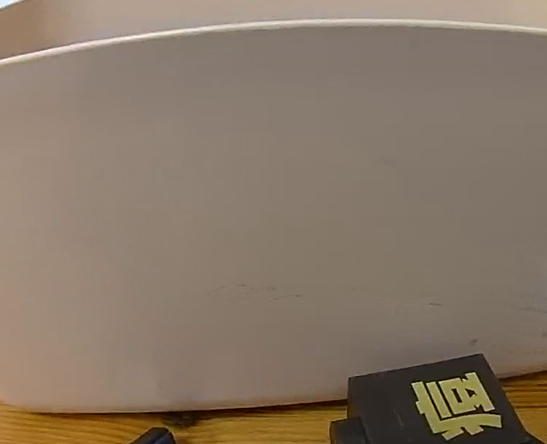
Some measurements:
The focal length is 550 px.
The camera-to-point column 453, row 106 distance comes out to 3.9 inches.
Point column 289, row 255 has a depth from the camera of 4.7 inches.
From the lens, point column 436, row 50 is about 3.6 inches away.
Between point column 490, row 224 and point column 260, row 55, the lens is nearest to point column 260, row 55.
